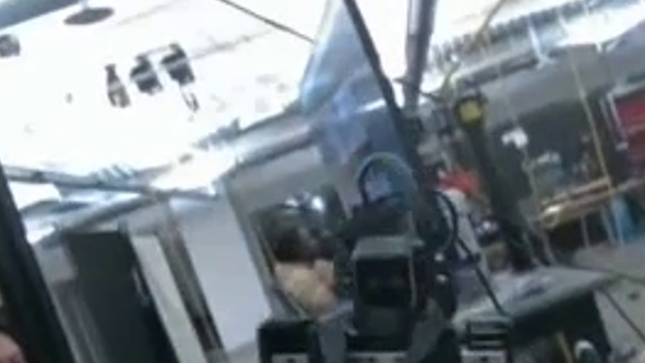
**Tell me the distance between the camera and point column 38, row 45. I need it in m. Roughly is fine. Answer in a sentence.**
I'd estimate 4.4 m.

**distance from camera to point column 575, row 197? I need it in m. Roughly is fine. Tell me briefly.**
Estimated at 4.4 m.

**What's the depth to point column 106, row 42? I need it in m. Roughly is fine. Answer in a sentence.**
It's about 4.5 m away.

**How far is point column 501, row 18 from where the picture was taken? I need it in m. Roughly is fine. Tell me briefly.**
Roughly 4.5 m.

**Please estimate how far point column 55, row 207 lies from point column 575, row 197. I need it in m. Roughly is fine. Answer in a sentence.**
The distance is about 2.9 m.

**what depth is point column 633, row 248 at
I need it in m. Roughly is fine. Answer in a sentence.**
I'd estimate 4.4 m.

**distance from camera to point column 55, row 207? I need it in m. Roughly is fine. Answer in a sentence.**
That's 4.5 m.

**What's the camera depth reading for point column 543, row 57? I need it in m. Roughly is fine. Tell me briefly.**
4.5 m.

